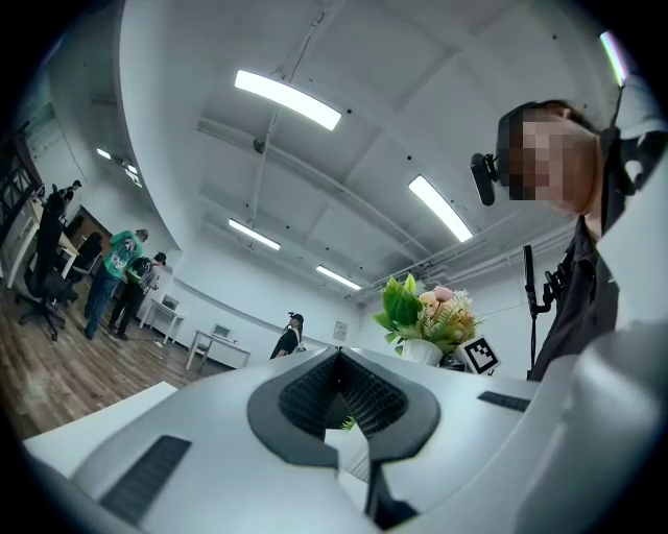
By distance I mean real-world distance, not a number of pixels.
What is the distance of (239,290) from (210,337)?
178.2 cm

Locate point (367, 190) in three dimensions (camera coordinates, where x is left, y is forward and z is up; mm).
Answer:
(-531, 2501, 1331)

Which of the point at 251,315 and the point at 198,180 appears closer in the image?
the point at 198,180

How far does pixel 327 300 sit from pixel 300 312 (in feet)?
3.033

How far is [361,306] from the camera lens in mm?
5344

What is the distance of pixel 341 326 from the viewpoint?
4.777 metres

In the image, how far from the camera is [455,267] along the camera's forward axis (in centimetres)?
290.3

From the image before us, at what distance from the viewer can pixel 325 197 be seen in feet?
8.318

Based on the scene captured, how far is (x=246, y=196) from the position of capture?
305.9cm

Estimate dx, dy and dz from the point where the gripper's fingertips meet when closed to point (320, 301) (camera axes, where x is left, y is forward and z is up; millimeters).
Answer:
(487, 4650, -974)

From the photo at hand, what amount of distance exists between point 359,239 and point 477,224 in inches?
94.37

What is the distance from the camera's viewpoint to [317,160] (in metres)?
2.259

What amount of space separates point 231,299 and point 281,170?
132.07 inches

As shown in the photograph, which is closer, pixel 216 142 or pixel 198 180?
pixel 216 142

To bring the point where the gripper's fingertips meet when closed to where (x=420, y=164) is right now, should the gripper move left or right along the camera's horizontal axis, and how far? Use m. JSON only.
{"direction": "right", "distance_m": 1.223}

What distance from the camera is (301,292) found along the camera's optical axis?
458.3cm

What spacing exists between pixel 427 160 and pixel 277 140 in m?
2.338

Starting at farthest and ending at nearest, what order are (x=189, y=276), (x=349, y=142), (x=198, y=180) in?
(x=189, y=276)
(x=198, y=180)
(x=349, y=142)

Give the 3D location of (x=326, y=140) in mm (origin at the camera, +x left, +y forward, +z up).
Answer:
(155, 1973, 1912)

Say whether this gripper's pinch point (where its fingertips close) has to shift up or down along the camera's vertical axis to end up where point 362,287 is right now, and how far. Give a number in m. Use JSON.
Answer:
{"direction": "down", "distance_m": 0.428}

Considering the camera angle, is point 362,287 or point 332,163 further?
point 362,287

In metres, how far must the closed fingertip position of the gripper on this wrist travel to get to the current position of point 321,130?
2.705

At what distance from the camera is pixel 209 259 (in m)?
3.656

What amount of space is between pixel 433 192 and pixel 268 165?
2.531 meters

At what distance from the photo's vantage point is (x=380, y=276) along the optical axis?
4384 millimetres

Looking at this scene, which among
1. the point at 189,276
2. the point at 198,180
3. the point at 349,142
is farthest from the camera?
the point at 189,276

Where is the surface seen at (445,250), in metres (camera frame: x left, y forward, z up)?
(-1.840, 2.374, 0.300)
